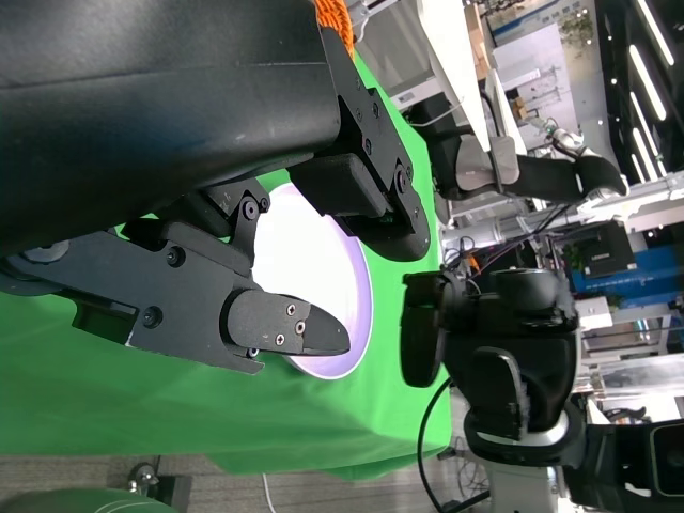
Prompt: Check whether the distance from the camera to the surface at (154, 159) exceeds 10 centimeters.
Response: Nope

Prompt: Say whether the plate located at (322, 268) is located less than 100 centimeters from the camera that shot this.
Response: Yep

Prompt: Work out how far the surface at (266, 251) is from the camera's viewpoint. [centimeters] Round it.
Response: Looks like 40 centimeters.

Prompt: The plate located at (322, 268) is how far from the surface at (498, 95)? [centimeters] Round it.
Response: Estimated: 227 centimeters.

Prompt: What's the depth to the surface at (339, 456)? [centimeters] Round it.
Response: Maybe 52 centimeters.

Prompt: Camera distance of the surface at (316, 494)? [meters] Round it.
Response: It's about 1.49 meters away.

